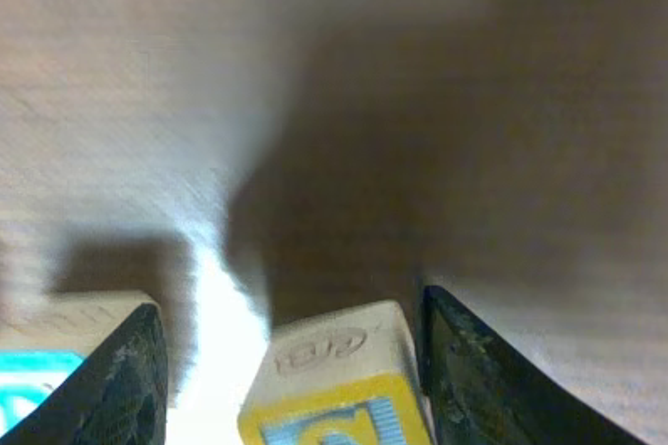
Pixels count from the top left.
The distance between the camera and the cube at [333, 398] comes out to 8 cm.
